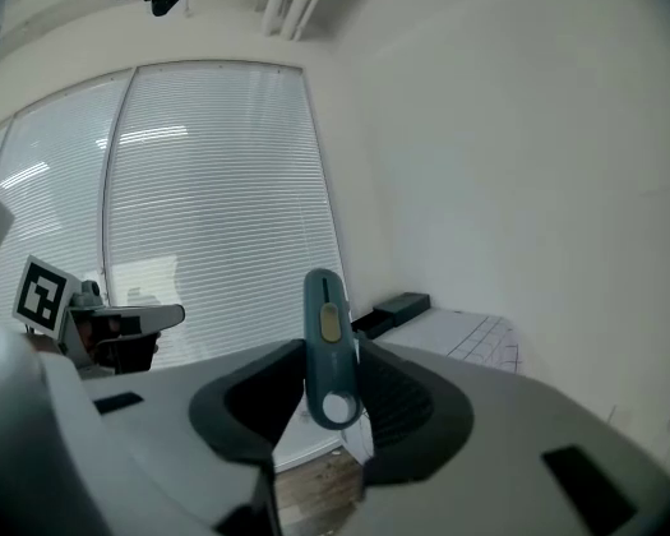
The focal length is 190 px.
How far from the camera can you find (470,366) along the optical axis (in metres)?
0.069

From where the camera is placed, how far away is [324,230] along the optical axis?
3.054 feet

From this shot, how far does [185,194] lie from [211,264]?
1.065 feet

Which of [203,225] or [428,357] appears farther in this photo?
[203,225]

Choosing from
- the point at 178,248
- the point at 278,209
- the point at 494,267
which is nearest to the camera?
the point at 494,267

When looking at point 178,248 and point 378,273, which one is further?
point 378,273

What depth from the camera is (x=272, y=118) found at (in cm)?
80.9

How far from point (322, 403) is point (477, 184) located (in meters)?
0.769

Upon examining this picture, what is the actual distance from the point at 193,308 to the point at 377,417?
0.842 meters

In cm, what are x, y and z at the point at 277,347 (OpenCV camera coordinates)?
(-3.0, 4.3, 9.7)

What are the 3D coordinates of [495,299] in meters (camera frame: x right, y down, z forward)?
(0.580, 0.124, 0.582)

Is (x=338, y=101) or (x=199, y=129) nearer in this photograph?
(x=199, y=129)

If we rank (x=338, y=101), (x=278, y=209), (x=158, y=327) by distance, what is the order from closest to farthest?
1. (x=158, y=327)
2. (x=278, y=209)
3. (x=338, y=101)

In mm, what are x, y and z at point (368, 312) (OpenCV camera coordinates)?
(172, 231, 992)

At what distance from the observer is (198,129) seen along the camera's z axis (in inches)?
25.84

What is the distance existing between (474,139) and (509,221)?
308mm

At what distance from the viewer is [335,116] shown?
0.936 m

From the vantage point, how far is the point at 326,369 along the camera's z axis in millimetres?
102

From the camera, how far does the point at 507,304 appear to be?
1.788ft

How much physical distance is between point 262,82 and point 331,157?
63.3 cm

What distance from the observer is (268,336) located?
0.807 meters

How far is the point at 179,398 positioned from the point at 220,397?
0.048 ft

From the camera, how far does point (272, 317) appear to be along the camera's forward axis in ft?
2.686
